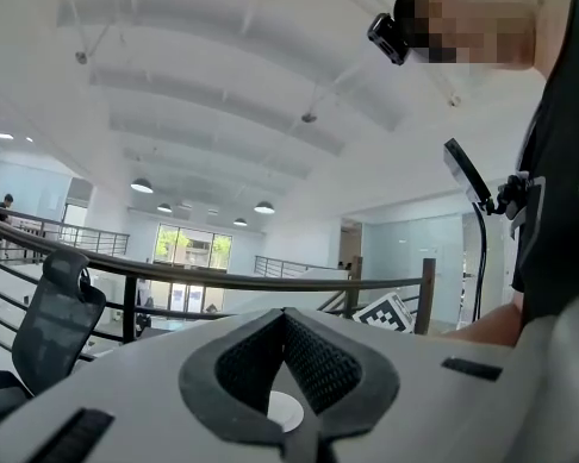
Find the real distance, not the image one, between the spot at (430, 220) and the spot at (173, 130). Answer: About 22.9 ft apart.
Compute the norm of the vector from the spot at (259, 271) to the spot at (409, 191). Answer: Looks like 20.7 ft.
Need to know how much deeper the spot at (259, 271) is than the spot at (430, 220). Answer: That's about 11.6 ft.
What depth does the camera see the spot at (132, 208) at? Answer: 18.6 ft from the camera.
Depth estimate for the spot at (354, 62), please. Answer: About 6.0 ft from the camera.
